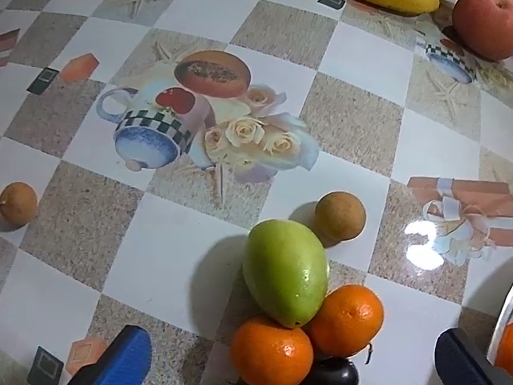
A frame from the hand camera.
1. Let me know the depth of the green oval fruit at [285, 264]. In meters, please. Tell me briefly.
Looks like 0.144 m.
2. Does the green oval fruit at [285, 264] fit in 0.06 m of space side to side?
yes
